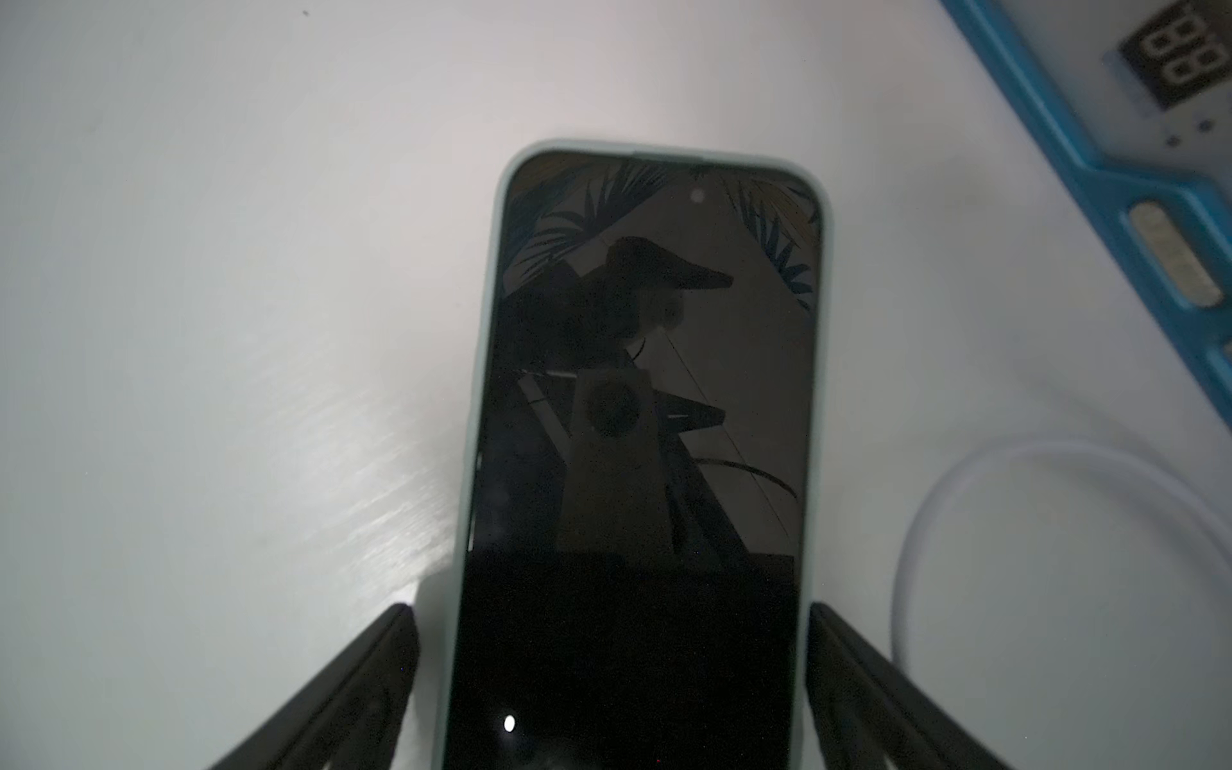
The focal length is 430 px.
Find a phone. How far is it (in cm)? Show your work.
Pixel: (626, 632)
Edge pixels: (467, 454), (809, 477)
Size in the image = sqrt((809 - 467)^2 + (477 - 454)^2) = 343 px
True size ≈ 7.4 cm
Depth = focal length * true size / size in the image = 430 * 7.4 / 343 = 9.3 cm
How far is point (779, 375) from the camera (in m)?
0.096
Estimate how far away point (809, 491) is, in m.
0.095
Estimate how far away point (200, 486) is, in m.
0.101
